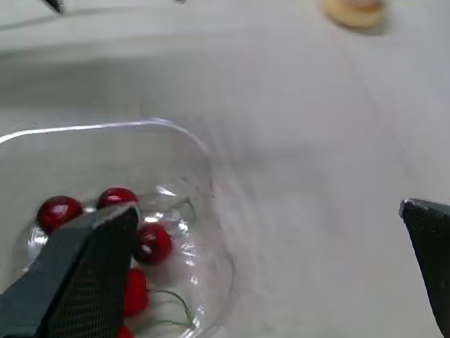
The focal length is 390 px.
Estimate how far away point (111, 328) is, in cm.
7.9
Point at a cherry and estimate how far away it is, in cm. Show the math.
Pixel: (59, 209)
Edge pixels: (38, 222), (75, 200)
Span in pixels = sqrt((75 - 38)^2 + (222 - 200)^2) = 43 px
Actual span: about 2.9 cm
Distance from the camera = focal length * actual span / span in pixels = 390 * 2.9 / 43 = 26.3 cm
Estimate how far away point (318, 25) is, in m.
0.470
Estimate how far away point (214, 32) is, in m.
0.439
